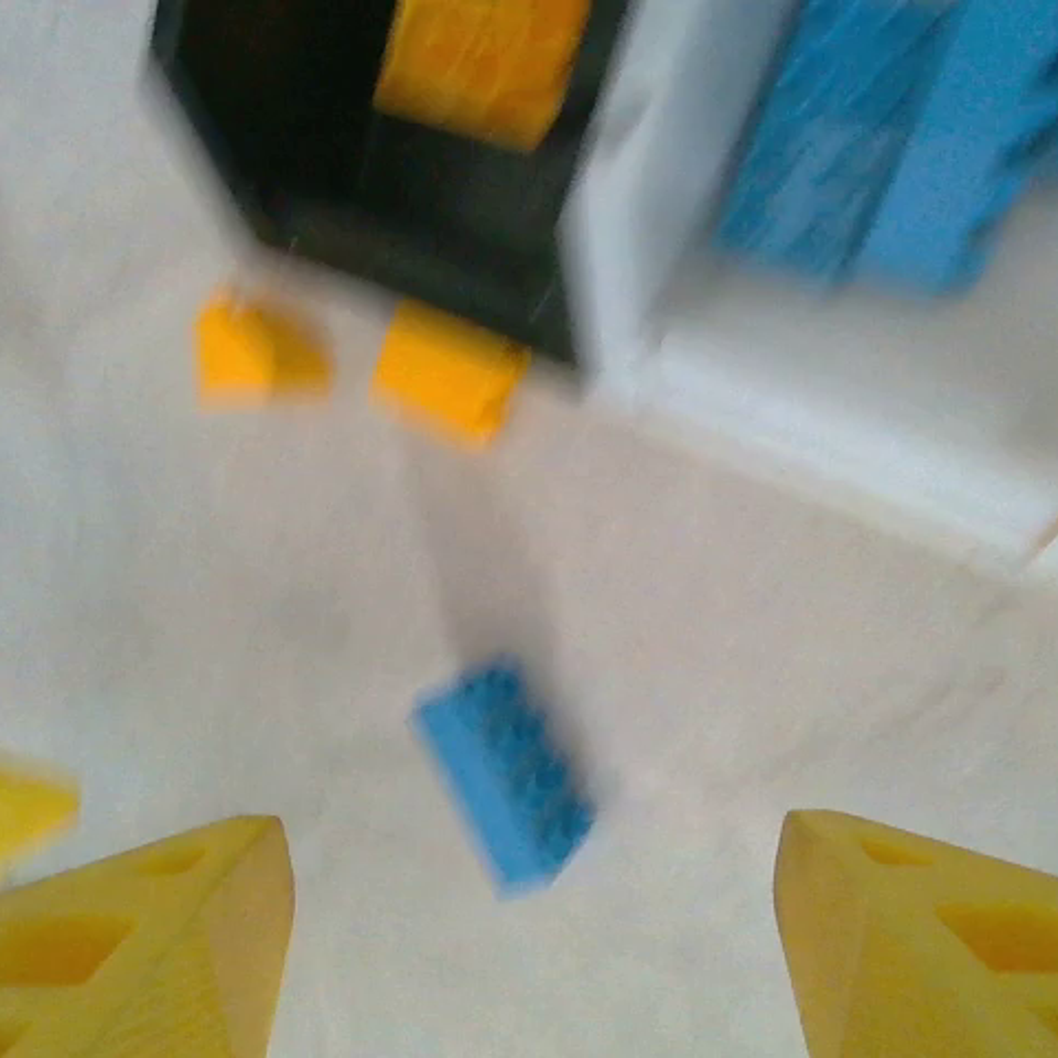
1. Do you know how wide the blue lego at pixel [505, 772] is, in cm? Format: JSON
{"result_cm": 4}
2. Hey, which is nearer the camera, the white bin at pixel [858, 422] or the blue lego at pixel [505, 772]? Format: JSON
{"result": "white bin"}
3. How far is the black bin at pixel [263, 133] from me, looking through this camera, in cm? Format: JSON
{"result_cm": 24}
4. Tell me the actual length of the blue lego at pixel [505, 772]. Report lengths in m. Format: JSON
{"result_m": 0.06}
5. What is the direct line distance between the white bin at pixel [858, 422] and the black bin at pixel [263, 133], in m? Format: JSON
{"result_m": 0.18}
